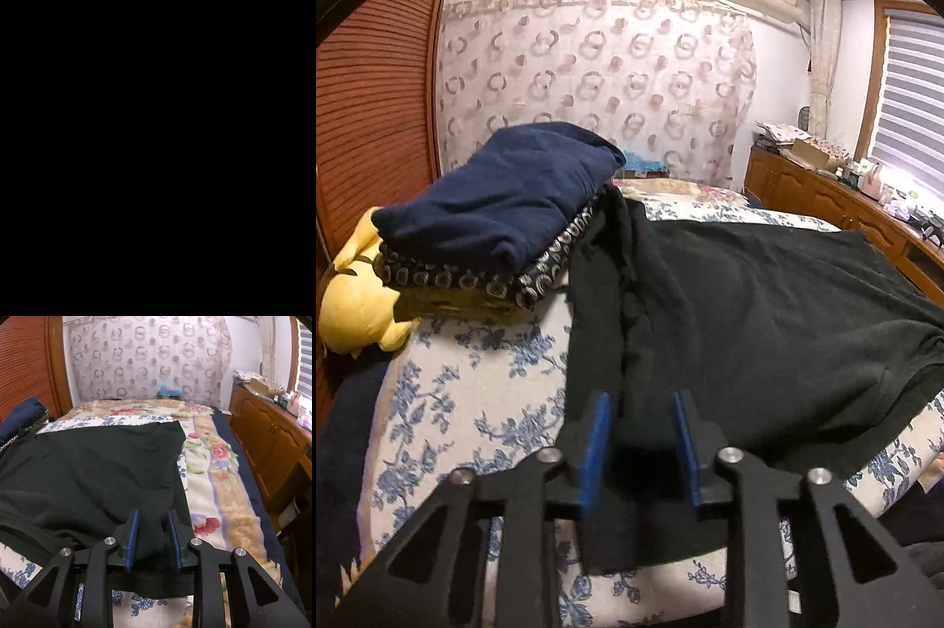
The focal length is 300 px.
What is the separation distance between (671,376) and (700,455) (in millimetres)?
111

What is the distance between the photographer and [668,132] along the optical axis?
190.2cm

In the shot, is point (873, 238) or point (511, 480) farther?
point (873, 238)

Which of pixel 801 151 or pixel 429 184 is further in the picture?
pixel 801 151

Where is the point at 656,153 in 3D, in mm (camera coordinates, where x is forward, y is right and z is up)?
(2003, 192, 1206)

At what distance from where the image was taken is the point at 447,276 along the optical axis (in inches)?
7.73

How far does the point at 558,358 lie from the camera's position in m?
0.205

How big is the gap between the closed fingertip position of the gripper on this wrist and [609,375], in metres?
0.066

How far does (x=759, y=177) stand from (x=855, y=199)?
1013 mm

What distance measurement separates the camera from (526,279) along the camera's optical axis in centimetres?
20.3

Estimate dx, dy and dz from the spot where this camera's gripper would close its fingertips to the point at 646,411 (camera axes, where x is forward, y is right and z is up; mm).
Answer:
(37, 4, -20)

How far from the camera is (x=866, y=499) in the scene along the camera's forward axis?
12.1 centimetres

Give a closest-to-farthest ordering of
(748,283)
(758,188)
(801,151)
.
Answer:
(748,283), (801,151), (758,188)

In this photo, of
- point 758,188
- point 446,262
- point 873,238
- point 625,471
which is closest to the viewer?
point 625,471

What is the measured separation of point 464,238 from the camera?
18.9 cm

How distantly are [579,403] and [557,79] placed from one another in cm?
217.9

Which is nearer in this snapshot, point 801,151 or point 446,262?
point 446,262

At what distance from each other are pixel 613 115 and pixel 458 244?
2.090 m

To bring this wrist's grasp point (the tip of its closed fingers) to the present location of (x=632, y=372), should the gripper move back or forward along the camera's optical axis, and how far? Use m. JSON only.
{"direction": "forward", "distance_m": 0.061}

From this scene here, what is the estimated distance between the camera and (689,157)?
2.032 metres

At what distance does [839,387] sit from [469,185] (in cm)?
36.5

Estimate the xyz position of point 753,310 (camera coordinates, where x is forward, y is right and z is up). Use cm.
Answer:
(24.0, 10.6, 0.4)

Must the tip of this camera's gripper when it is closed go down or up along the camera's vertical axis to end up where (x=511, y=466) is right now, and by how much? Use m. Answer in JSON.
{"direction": "down", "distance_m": 0.048}

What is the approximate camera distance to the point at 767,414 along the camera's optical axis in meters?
0.160

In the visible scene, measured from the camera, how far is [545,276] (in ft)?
0.701

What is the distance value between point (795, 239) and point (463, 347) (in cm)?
43.1

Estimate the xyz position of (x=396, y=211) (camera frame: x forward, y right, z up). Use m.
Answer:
(0.189, -0.205, 0.091)
